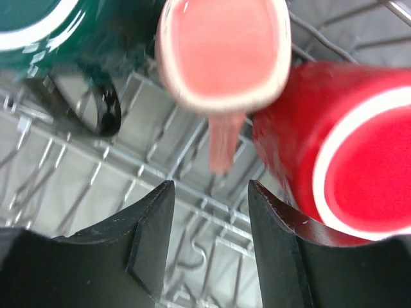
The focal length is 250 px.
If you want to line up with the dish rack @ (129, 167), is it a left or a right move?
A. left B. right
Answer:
A.
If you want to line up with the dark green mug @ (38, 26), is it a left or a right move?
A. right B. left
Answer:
B.
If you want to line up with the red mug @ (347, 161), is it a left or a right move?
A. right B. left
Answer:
A.
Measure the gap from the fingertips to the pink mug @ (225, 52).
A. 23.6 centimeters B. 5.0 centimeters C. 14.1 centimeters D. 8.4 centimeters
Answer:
D.
